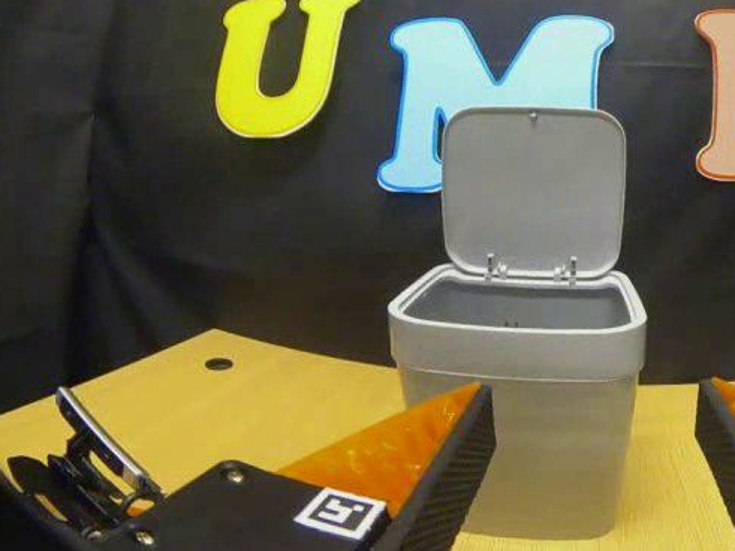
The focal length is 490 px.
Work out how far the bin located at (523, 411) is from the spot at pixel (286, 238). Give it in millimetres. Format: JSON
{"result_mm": 607}
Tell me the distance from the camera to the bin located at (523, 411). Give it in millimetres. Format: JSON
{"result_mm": 340}
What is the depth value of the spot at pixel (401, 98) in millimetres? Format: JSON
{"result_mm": 688}
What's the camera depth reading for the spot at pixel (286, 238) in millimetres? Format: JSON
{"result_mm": 859}
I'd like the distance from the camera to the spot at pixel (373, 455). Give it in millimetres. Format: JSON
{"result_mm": 119}
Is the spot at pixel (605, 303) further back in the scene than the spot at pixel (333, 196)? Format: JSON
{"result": false}
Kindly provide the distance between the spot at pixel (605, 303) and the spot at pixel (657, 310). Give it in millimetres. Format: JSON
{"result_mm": 268}
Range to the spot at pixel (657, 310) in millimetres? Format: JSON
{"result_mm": 639}
